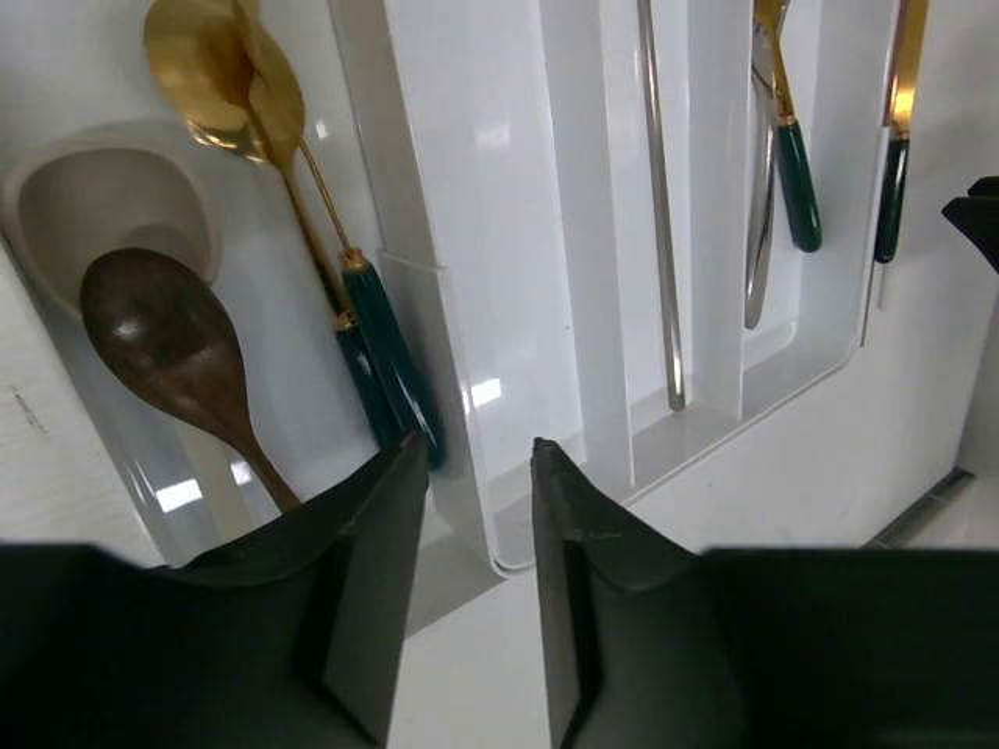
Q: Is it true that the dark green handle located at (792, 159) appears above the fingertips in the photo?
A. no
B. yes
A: B
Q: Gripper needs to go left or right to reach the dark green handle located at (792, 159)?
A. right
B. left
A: A
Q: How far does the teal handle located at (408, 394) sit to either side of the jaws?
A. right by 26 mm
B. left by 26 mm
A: B
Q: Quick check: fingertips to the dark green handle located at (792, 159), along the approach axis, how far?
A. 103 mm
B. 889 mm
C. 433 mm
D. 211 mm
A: D
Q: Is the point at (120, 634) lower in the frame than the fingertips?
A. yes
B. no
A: A
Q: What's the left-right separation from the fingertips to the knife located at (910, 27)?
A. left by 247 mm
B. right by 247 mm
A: B
